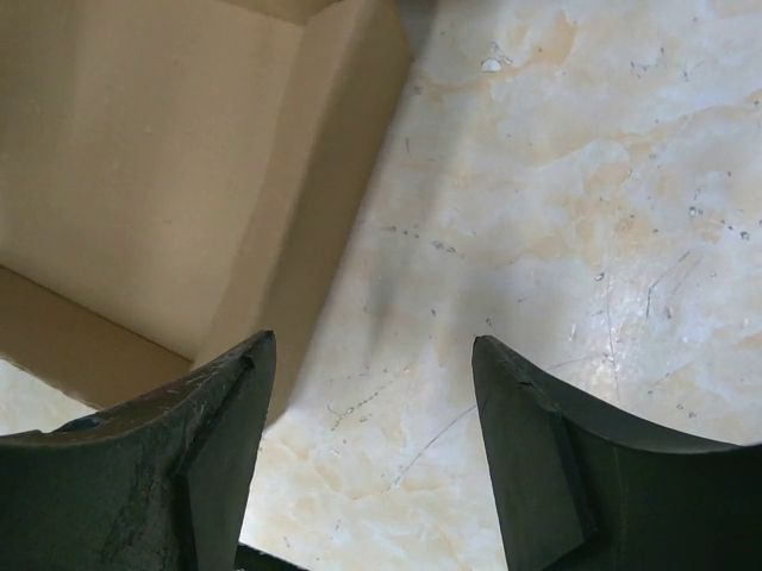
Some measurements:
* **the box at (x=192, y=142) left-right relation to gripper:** left
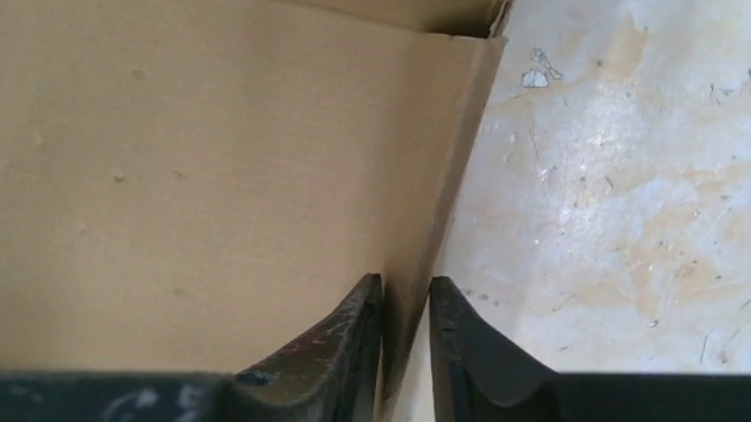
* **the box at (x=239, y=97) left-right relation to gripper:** left
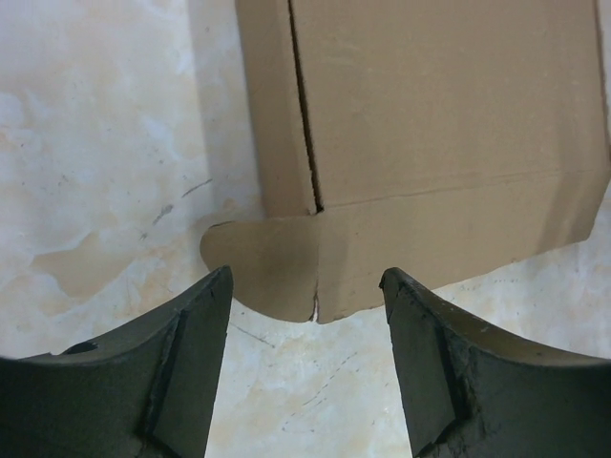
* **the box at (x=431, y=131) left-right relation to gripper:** right
